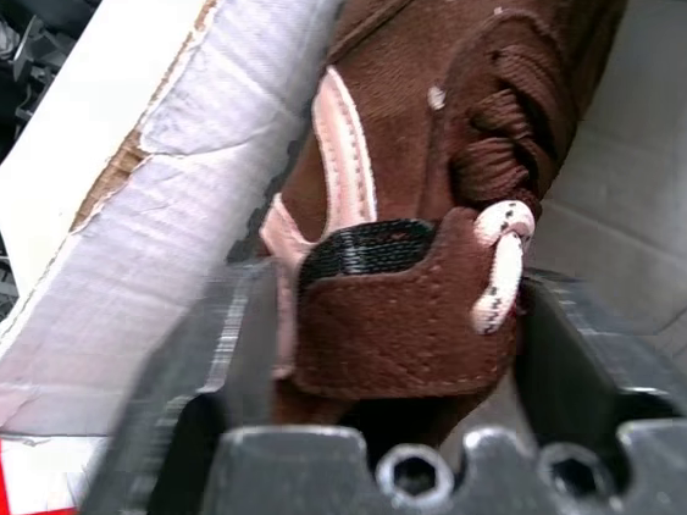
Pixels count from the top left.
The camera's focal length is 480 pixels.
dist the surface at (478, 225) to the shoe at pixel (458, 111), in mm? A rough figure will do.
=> 24 millimeters
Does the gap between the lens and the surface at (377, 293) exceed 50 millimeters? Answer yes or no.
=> yes
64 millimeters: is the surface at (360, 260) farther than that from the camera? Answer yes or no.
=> yes
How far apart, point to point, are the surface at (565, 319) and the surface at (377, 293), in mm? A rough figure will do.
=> 30 millimeters
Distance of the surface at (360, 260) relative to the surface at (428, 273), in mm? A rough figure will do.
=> 13 millimeters
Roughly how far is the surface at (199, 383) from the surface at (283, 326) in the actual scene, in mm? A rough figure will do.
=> 37 millimeters
